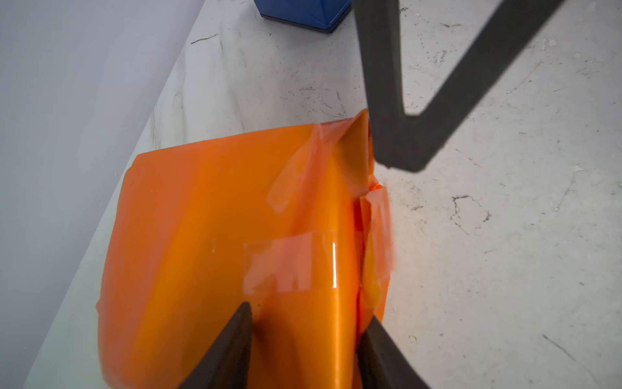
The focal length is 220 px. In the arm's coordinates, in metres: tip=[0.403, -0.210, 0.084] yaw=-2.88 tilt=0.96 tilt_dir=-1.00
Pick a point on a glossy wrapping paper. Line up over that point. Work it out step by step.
Glossy wrapping paper: pixel (253, 218)
Where the gripper would land: (305, 316)
Offset right in the image ≈ -0.024 m
Offset up in the image ≈ 0.043 m
Image right, in the arm's axes = (cos(yaw), sin(yaw)) = (cos(-2.88), sin(-2.88)) = (-0.966, -0.259)
Image up, in the arm's axes = (-sin(yaw), cos(yaw)) = (0.259, -0.966)
Move = offset right × image right + offset up × image up = -0.024 × (-0.966, -0.259) + 0.043 × (0.259, -0.966) = (0.034, -0.035) m
Target = tip + move = (0.403, -0.210) + (0.034, -0.035) = (0.437, -0.245) m
Distance to move = √(0.034² + (-0.035)²) = 0.049 m
Lined up before moving (within 0.02 m)? 0.049 ≥ 0.02, so no
